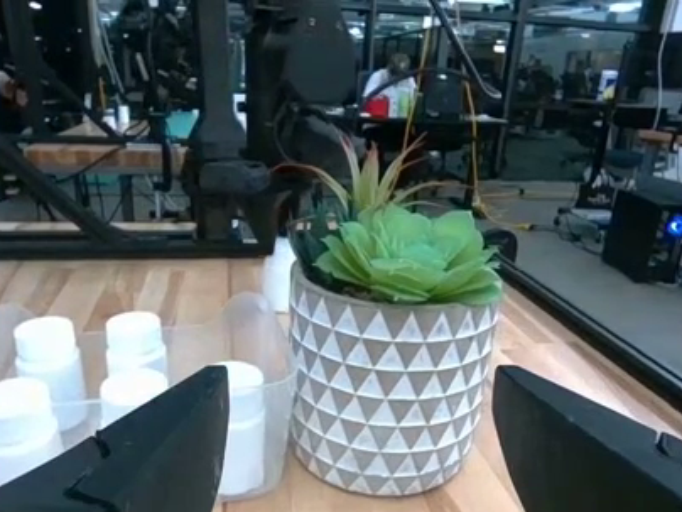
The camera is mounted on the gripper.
For alignment with the pot at pixel <397, 382>, is a rightward move of the end effector required? Reply YES or NO.

YES

Tell me the along-axis distance from the gripper's tips to the pot at pixel <397, 382>. Roughly is fine.

17 centimetres

